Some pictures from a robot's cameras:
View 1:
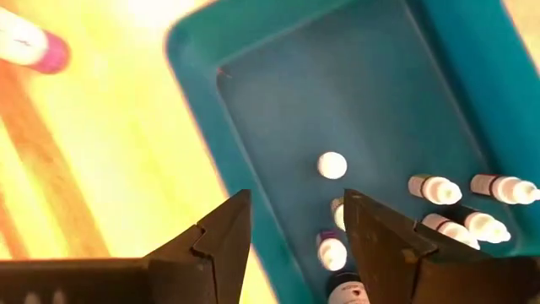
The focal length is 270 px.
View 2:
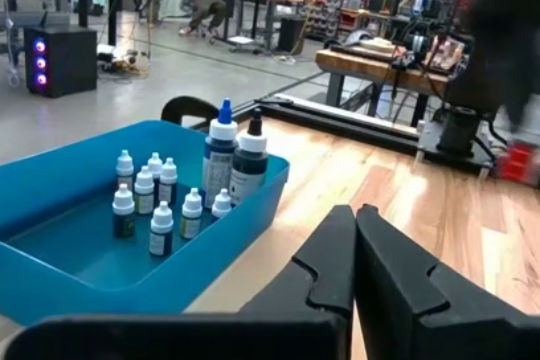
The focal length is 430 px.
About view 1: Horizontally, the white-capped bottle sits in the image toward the right.
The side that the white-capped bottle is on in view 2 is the left.
